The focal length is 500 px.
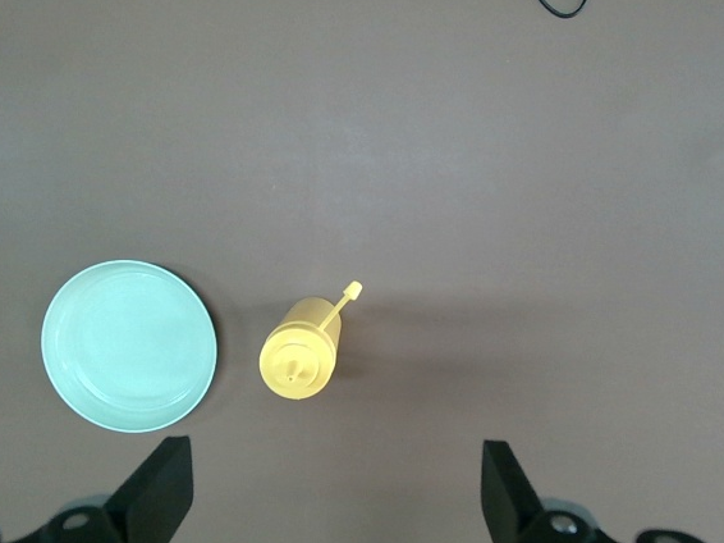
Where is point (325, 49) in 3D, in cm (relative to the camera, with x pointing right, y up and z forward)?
(-4.0, 24.6, 54.7)

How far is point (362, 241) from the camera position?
22.26 inches

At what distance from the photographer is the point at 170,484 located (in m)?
0.136

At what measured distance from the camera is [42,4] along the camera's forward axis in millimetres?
553

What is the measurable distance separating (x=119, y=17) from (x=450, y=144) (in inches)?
15.51

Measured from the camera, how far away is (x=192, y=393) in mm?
572

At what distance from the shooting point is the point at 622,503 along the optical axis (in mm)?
585

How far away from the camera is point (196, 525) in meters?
0.606

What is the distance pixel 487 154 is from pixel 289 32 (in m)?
0.258

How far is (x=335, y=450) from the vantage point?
0.590 m

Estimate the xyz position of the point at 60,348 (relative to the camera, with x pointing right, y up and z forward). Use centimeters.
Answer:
(-34.5, -8.9, 57.2)

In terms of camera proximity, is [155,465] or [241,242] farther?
[241,242]

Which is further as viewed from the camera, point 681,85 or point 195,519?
point 195,519

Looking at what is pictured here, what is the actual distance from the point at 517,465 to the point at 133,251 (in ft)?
1.794

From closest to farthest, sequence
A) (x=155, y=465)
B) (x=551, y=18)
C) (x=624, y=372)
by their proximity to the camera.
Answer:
(x=155, y=465) < (x=551, y=18) < (x=624, y=372)

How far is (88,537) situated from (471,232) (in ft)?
1.646

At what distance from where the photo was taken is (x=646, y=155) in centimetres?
54.6

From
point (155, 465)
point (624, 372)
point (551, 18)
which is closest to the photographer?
point (155, 465)

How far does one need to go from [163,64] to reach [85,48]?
8.9cm

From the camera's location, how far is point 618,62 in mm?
537

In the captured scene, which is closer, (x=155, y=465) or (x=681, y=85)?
(x=155, y=465)

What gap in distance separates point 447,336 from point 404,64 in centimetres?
30.9

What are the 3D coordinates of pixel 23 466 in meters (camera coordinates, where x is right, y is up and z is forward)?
(-0.411, -0.237, 0.605)
